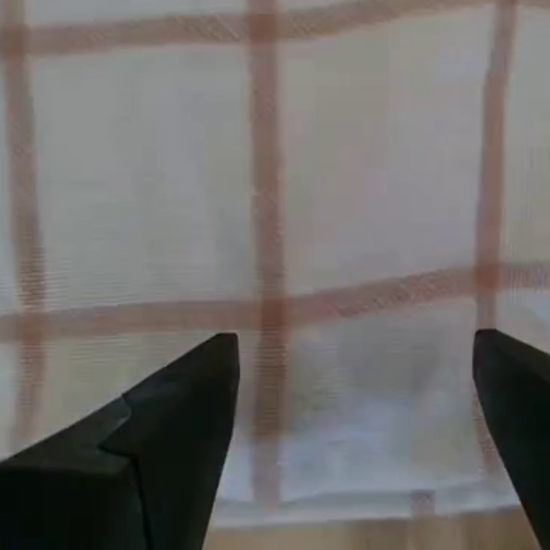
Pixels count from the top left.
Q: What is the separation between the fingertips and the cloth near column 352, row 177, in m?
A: 0.042 m
